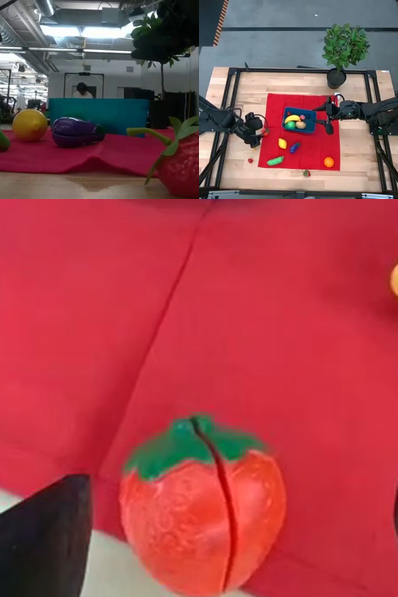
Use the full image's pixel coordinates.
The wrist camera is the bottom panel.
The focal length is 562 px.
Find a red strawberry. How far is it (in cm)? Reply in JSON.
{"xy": [201, 504], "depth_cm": 12.7}
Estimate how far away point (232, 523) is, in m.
0.128
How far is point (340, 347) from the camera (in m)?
0.181
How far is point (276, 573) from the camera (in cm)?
15.8
